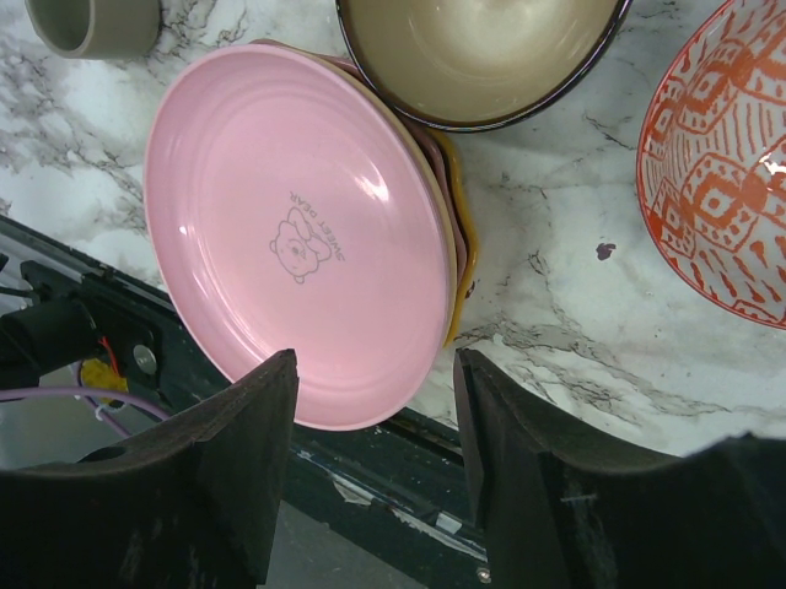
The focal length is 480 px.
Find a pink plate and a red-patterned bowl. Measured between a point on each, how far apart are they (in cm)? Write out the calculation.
Pink plate: at (292, 217), depth ≈ 25.8 cm
Red-patterned bowl: at (710, 178), depth ≈ 19.1 cm
Gap across the image ≈ 18.1 cm
Depth gap = 25.8 - 19.1 = 6.7 cm
Straight-line distance = sqrt(gap across the image^2 + depth gap^2) = sqrt(18.1^2 + 6.7^2) = 19.3 cm
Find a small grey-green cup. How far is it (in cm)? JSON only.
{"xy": [135, 21], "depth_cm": 29.1}
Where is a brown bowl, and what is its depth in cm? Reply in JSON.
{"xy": [457, 64], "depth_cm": 21.9}
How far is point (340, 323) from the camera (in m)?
0.266
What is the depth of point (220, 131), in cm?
25.4
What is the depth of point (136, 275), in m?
0.416
